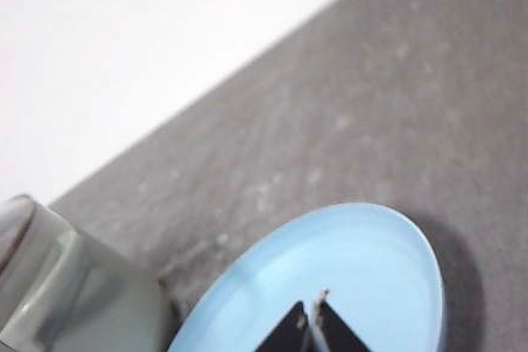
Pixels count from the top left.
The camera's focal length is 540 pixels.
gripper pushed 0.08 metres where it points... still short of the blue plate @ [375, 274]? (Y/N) Y
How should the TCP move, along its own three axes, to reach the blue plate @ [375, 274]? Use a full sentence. Move the gripper 0.037 metres right, 0.073 metres down and 0.159 metres forward.
